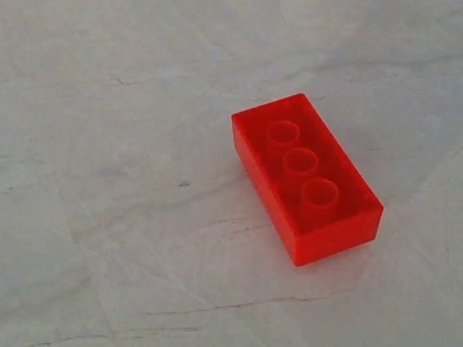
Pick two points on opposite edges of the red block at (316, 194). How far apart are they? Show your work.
True size ~ 6.4 cm
Endpoints: (270, 102), (345, 250)
Size in the image = sqrt((345 - 270)**2 + (250 - 102)**2) = 166 px
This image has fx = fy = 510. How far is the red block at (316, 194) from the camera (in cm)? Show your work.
Distance = focal length * true size / size in the image = 510 * 6.4 / 166 = 19.7 cm
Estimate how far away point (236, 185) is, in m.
0.210
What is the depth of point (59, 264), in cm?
19.5
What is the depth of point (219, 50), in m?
0.267
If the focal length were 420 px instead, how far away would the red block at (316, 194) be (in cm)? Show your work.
Distance = focal length * true size / size in the image = 420 * 6.4 / 166 = 16.2 cm
